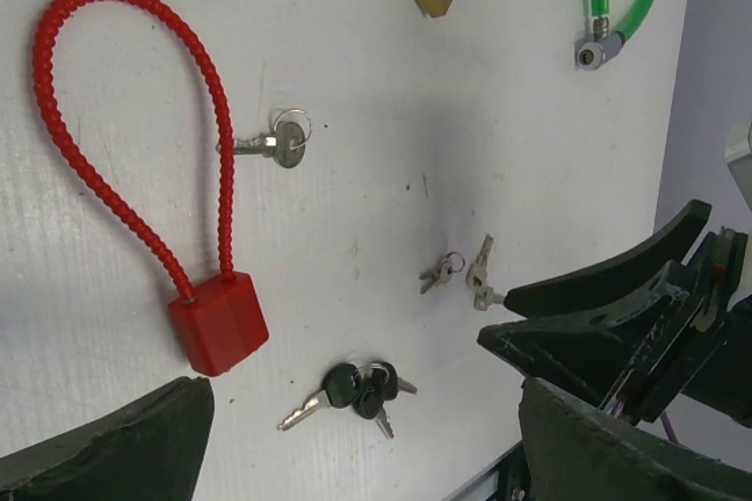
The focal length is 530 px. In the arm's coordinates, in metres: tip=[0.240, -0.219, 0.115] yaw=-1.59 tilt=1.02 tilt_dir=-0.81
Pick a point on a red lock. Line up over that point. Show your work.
Red lock: at (220, 327)
Spot straight below the gripper: (205, 338)
Error right in the picture ≈ 0.007 m
Error up in the picture ≈ 0.002 m
Picture right, in the arm's axes = (cos(yaw), sin(yaw)) = (cos(-1.59), sin(-1.59)) = (-0.019, -1.000)
Picture up, in the arm's axes = (-sin(yaw), cos(yaw)) = (1.000, -0.019)
Move = error right × picture right + error up × picture up = 0.007 × (-0.019, -1.000) + 0.002 × (1.000, -0.019) = (0.002, -0.007) m
New position = tip + move = (0.240, -0.219) + (0.002, -0.007) = (0.242, -0.226) m
Length of the move = √(0.002² + (-0.007)²) = 0.007 m
Lined up before moving (within 0.02 m)? 0.007 < 0.02, so yes
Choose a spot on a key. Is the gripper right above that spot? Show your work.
Key: at (341, 384)
Spot straight below the gripper: (205, 338)
Error right in the picture ≈ 0.087 m
Error up in the picture ≈ -0.045 m
Picture right, in the arm's axes = (cos(yaw), sin(yaw)) = (cos(-1.59), sin(-1.59)) = (-0.019, -1.000)
Picture up, in the arm's axes = (-sin(yaw), cos(yaw)) = (1.000, -0.019)
Move = error right × picture right + error up × picture up = 0.087 × (-0.019, -1.000) + (-0.045) × (1.000, -0.019) = (-0.047, -0.086) m
New position = tip + move = (0.240, -0.219) + (-0.047, -0.086) = (0.193, -0.305) m
Length of the move = √((-0.047)² + (-0.086)²) = 0.098 m
Lined up (within 0.02 m)? 0.098 ≥ 0.02, so no
